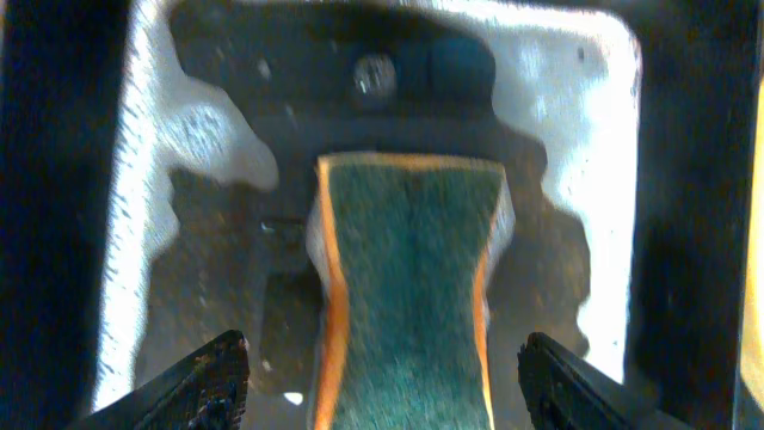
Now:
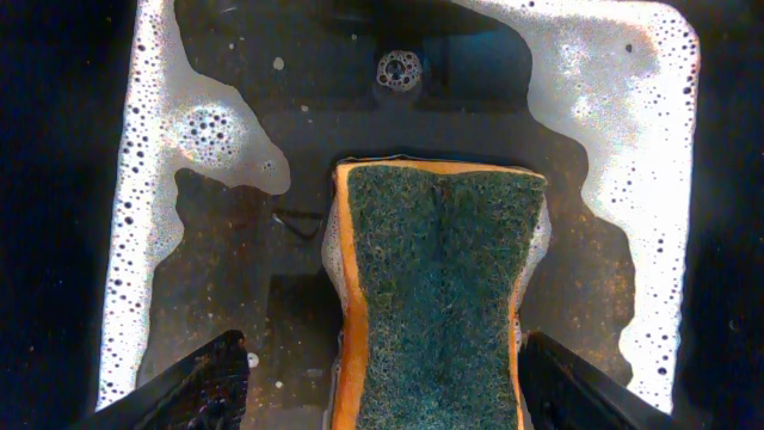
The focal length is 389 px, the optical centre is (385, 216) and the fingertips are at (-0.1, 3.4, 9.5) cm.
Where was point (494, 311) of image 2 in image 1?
[461, 288]
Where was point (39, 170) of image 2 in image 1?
[42, 164]
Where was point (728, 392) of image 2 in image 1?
[669, 359]
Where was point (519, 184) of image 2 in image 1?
[481, 174]
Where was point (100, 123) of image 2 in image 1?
[97, 121]
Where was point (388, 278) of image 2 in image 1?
[365, 260]
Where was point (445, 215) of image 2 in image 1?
[416, 203]
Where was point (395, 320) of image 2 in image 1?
[372, 297]
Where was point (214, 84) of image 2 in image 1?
[204, 86]
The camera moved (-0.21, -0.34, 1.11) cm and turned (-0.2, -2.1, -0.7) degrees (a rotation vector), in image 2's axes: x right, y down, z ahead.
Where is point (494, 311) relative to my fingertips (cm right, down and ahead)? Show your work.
Match in image 1: (461, 288)
Lens distortion: small
Corrected for the turn = (461, 288) rotated by (0.2, 2.1, 0.7) degrees = (475, 288)
Shift in y = 288 - 311 = -23 px
Pixels from centre = 288 - 216 = 72 px
Depth = (focal length × move down - pixels from centre × move ahead) / shift = (389 × (-0.34) - 72 × 1.11) / (-23) = (-132.26 - 79.92) / (-23) = -212.18 / (-23) = 9.2 cm
Right of the camera = (x - centre x) × depth / focal length = (494 - 385) × 9.2 / 389 = 2.6 cm
Down from the camera = (y - centre y) × depth / focal length = (311 - 216) × 9.2 / 389 = 2.2 cm
From the fingertips = (right, down, depth) - fingertips = (2.6, 2.2, 9.2) - (-0.1, 3.4, 9.5) = (2.7, -1.2, -0.3) cm
Between the fingers? maybe
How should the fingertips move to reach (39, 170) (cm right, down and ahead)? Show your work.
Match in image 1: (42, 164)
Lens distortion: small
Corrected for the turn = (42, 164) rotated by (0.2, 2.1, 0.7) degrees = (67, 160)
Shift in x = 67 - 39 = 28 px
Pixels from centre = 67 - 385 = -318 px
Depth = (focal length × move right - pixels from centre × move ahead) / shift = (389 × (-0.21) - (-318) × 1.11) / 28 = (-81.69 - (-352.98)) / 28 = 271.29 / 28 = 9.7 cm
Right of the camera = (x - centre x) × depth / focal length = (39 - 385) × 9.7 / 389 = -8.6 cm
Down from the camera = (y - centre y) × depth / focal length = (170 - 216) × 9.7 / 389 = -1.1 cm
From the fingertips = (right, down, depth) - fingertips = (-8.6, -1.1, 9.7) - (-0.1, 3.4, 9.5) = (-8.5, -4.5, 0.2) cm
Between the fingers? no
